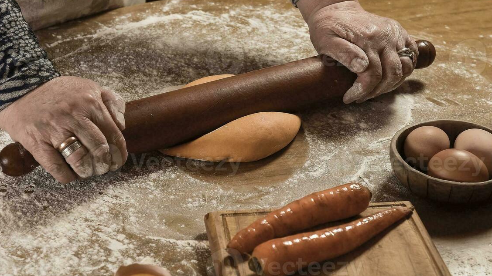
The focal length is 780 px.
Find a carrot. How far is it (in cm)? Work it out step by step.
Pixel: (319, 244)
Edge pixels: (251, 268), (412, 210)
Apparent size = sqrt((412 - 251)**2 + (268 - 210)**2) = 171 px
Real size ~ 14.8 cm
Depth = focal length * real size / apparent size = 780 * 14.8 / 171 = 67.5 cm
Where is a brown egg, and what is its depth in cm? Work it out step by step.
Pixel: (457, 166)
Edge pixels: (429, 162), (486, 170)
Apparent size = sqrt((486 - 429)**2 + (170 - 162)**2) = 58 px
Real size ~ 5.5 cm
Depth = focal length * real size / apparent size = 780 * 5.5 / 58 = 74.0 cm
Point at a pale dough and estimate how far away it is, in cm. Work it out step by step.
Pixel: (241, 136)
Edge pixels: (162, 150), (300, 126)
Apparent size = sqrt((300 - 162)**2 + (150 - 126)**2) = 140 px
Real size ~ 14.9 cm
Depth = focal length * real size / apparent size = 780 * 14.9 / 140 = 83.0 cm
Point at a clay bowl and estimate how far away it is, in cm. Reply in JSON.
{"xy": [445, 186], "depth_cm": 73.5}
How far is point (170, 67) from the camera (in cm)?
99.5
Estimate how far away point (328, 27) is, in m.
0.939
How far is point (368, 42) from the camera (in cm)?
91.8
